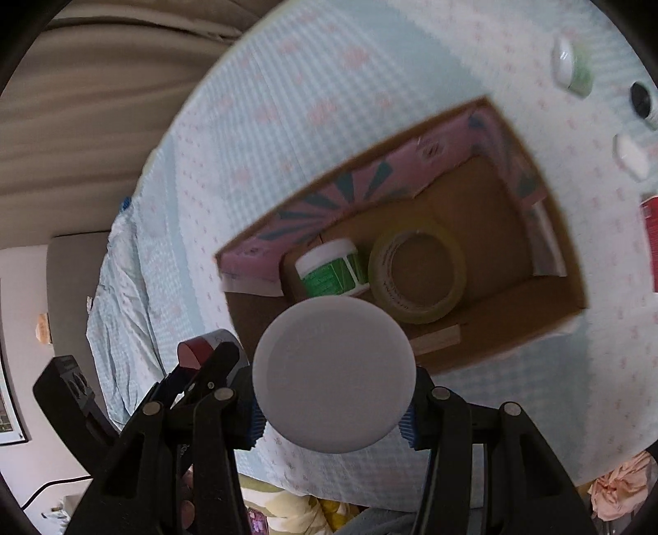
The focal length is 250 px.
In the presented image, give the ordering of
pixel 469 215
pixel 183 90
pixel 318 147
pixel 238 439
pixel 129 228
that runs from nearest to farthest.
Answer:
1. pixel 238 439
2. pixel 469 215
3. pixel 318 147
4. pixel 183 90
5. pixel 129 228

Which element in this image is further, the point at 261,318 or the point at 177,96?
the point at 177,96

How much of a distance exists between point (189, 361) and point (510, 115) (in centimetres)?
38.4

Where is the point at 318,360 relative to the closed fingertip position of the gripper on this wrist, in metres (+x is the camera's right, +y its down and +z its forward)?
(-0.004, -0.013, -0.055)

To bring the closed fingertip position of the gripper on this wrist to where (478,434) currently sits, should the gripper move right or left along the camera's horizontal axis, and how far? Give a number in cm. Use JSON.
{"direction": "right", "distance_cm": 4.9}

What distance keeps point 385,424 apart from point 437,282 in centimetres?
18.9

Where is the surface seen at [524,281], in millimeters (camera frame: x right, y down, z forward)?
(176, 1, 179)

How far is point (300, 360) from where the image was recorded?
0.245ft

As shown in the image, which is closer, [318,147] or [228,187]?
[318,147]

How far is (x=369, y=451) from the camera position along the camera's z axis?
0.925 ft

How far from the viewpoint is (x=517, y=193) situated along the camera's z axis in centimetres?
15.2

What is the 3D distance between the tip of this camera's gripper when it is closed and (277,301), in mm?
193

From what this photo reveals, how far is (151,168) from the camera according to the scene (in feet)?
1.802

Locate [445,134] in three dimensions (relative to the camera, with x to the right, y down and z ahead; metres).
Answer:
(0.083, -0.104, 0.144)

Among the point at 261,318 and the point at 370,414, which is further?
the point at 261,318

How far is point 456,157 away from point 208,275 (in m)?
0.403

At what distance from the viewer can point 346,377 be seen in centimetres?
7.2

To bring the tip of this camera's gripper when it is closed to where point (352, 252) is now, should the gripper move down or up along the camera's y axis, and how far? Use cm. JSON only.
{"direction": "up", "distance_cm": 6.3}

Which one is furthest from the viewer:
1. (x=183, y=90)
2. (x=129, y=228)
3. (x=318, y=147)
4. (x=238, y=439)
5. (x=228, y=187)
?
(x=129, y=228)

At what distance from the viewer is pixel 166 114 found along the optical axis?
510 millimetres

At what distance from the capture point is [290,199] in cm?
19.5

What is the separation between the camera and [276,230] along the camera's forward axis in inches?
9.36

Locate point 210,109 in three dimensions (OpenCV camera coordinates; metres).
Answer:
(-0.241, -0.348, 0.385)

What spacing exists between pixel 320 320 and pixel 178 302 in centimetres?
51.8

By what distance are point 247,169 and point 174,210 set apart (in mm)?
248

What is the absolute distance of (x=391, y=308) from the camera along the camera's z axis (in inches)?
8.94

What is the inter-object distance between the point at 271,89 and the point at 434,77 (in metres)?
0.246
